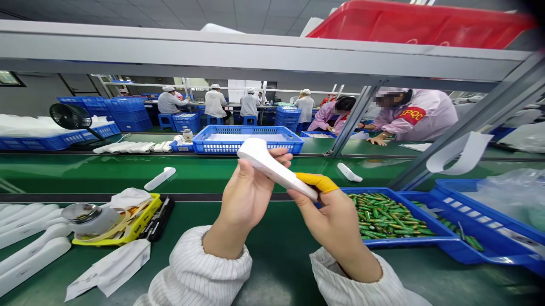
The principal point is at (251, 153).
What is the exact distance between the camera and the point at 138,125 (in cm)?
322.4

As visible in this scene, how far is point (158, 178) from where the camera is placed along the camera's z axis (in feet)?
1.656

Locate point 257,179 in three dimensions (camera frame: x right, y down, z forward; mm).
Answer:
(8, 46, 180)

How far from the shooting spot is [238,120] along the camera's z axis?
15.203 ft

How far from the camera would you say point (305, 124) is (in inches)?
151.41

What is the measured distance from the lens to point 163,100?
2.969 m

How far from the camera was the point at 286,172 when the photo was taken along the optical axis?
0.171m

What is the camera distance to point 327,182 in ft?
0.524

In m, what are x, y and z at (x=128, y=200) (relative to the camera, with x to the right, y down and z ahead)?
(-0.321, 0.163, 0.347)

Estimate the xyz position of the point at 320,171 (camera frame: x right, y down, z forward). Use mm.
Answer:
(442, 154, 847)

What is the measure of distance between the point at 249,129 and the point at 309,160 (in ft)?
1.759

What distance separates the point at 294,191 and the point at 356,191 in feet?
1.271

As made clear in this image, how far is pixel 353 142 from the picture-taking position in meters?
1.403

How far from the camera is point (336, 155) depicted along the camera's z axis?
2.538 feet

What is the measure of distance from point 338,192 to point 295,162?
64.8 centimetres
